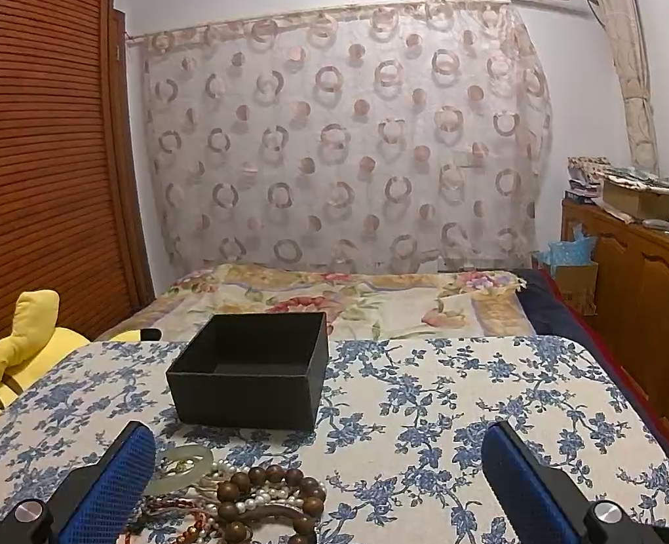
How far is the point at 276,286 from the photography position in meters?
1.533

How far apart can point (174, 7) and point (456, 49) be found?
1.677 meters

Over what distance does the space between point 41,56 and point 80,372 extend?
1.044 metres

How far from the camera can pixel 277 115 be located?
2107 millimetres

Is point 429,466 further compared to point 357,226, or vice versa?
point 357,226

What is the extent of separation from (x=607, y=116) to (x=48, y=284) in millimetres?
2745

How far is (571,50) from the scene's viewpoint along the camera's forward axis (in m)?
1.784

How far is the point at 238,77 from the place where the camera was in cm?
205.8

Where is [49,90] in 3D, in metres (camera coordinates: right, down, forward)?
(-0.845, -0.580, 0.908)

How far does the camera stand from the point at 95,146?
1177mm

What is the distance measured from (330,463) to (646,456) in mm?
271

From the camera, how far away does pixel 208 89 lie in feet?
6.845

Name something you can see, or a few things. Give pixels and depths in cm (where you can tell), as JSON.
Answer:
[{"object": "brown wooden bead bracelet", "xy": [268, 512]}, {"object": "tablecloth", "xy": [452, 430], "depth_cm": 31.0}]

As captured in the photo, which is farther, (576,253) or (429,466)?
(576,253)

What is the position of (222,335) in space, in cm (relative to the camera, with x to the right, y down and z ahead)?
(-12.6, 7.0, 43.9)

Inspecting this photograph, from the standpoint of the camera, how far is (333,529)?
22.4 cm

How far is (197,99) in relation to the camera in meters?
2.107

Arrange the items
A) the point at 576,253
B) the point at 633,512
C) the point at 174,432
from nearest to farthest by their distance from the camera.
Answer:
the point at 633,512 → the point at 174,432 → the point at 576,253
